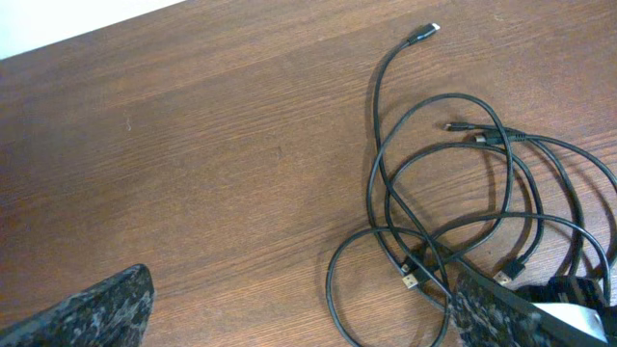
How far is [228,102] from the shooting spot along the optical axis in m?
0.426

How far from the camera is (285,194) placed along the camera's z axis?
1.255ft

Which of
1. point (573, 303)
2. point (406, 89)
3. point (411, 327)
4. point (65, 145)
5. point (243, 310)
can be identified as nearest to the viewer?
point (573, 303)

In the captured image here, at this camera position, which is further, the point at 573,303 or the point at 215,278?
the point at 215,278

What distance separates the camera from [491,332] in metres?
0.080

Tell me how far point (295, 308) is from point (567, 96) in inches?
16.29

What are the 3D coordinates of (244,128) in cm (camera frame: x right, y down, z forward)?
(-8.5, -6.0, 41.3)

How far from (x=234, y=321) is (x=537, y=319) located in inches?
13.34

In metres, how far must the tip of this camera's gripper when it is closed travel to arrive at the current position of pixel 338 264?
0.269

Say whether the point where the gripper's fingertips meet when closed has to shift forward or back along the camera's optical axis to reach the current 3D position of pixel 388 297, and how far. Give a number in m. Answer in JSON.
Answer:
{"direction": "forward", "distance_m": 0.244}

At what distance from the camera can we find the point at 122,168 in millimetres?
415

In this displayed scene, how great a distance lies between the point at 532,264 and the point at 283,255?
10.68 inches

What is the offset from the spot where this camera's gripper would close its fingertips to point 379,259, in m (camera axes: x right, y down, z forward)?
(0.079, 0.062, 0.255)

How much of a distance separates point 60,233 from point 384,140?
43.0cm

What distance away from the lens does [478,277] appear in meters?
0.087

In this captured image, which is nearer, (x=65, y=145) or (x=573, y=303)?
(x=573, y=303)

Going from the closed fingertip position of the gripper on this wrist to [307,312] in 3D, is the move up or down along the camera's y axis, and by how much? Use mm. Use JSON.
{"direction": "down", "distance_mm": 118}

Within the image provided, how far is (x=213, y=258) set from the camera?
0.370 meters

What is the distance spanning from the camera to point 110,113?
440 millimetres

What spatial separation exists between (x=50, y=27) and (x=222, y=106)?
0.296 m

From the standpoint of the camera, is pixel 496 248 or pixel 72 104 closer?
pixel 496 248

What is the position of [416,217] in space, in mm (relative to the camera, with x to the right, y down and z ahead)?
(123, 50, 359)

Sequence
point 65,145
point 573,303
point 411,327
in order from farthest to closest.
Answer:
point 65,145 > point 411,327 > point 573,303

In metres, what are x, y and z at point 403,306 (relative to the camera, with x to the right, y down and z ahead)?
(0.101, 0.143, 0.335)

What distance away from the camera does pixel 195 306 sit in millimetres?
356

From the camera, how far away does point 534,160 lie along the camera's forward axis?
1.192 feet

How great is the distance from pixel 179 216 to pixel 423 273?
0.295 metres
